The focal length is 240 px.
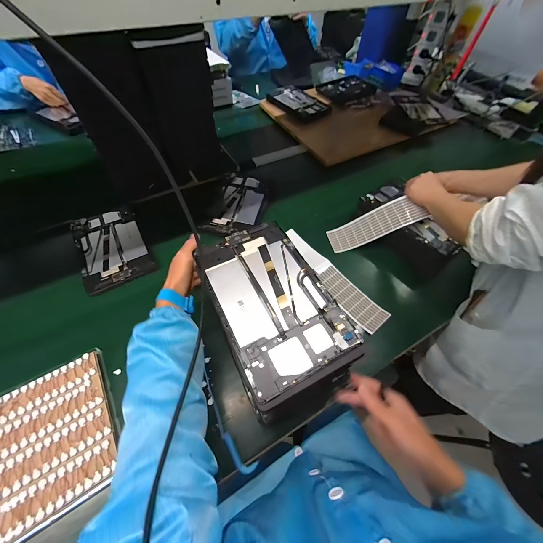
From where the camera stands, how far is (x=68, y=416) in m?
0.387

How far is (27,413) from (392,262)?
760mm

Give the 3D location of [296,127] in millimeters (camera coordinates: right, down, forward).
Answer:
(97, -566, 939)

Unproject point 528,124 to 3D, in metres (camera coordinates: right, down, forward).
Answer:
(1.014, -0.580, 0.942)

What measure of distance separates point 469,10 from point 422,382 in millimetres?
1466

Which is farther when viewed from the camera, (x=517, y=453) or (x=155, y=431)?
(x=517, y=453)

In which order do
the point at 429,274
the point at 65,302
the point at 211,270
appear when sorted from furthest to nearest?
the point at 65,302
the point at 429,274
the point at 211,270

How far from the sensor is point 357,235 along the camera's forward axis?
0.619 m

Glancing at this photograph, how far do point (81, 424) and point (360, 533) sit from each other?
419 mm

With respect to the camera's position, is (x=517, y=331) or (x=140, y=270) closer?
(x=517, y=331)

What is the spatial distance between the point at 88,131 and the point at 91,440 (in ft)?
2.085

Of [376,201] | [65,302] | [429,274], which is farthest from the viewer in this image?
[65,302]

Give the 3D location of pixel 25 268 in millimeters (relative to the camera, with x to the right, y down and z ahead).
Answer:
(-1012, -11, 982)

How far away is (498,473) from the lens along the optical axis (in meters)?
0.640

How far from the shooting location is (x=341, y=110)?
3.478 feet

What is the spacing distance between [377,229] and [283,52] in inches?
47.51

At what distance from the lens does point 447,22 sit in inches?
43.08

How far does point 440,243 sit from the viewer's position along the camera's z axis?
0.545m

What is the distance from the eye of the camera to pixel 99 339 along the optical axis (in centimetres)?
74.7

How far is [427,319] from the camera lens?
556 mm

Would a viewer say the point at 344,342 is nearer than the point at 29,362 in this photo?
Yes

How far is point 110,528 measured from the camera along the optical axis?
19.3 centimetres

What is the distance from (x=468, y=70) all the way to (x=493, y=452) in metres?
1.627
